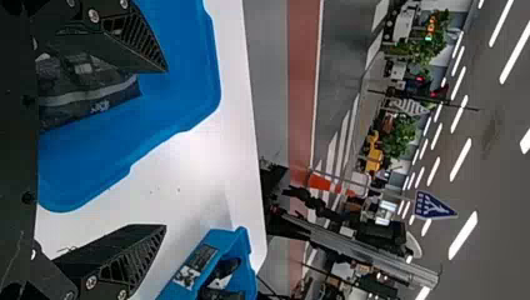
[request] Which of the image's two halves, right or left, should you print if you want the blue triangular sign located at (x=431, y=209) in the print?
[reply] right
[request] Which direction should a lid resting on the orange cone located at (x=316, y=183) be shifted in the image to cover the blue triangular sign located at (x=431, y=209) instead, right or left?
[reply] right
